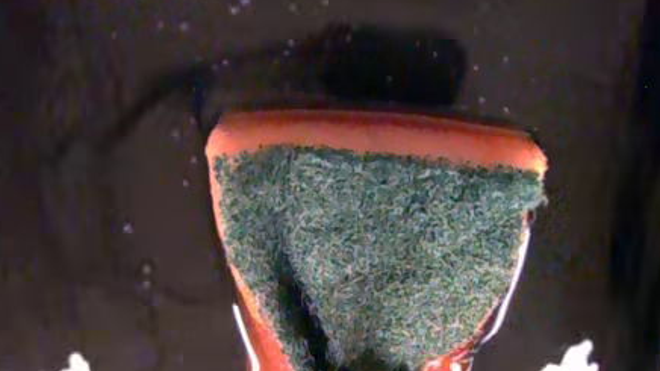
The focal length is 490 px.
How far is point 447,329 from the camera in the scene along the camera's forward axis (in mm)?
90

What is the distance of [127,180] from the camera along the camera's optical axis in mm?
106

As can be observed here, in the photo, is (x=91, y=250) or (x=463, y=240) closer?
(x=463, y=240)

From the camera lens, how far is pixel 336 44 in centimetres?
9.9

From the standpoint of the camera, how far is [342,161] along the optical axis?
0.292 ft

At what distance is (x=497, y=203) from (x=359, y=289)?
30 millimetres

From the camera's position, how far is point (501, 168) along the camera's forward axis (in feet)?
0.288

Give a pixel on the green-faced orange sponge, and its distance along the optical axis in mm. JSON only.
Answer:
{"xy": [370, 247], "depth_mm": 90}

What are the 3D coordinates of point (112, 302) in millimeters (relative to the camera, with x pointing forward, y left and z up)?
(112, 48, -26)

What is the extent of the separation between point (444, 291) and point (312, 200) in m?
0.030

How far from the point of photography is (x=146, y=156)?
0.344 ft

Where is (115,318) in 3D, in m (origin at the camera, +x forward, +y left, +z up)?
(0.113, 0.048, -0.030)

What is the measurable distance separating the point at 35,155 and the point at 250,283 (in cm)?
5.2

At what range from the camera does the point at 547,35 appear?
9.6cm

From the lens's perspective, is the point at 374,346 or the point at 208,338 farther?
the point at 208,338

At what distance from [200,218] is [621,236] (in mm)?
93

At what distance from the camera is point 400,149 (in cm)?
9.0

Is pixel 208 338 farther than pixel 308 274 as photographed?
Yes
